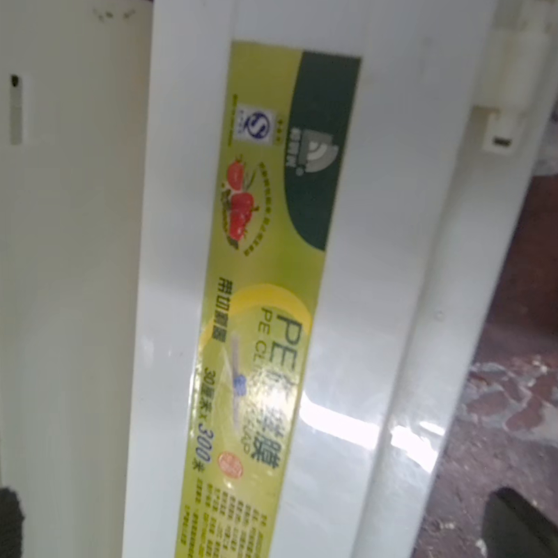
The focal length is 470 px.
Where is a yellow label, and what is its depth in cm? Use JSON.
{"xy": [290, 90], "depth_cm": 10.3}
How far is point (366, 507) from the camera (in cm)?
12.1
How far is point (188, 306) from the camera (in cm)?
12.8
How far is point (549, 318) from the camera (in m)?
0.119
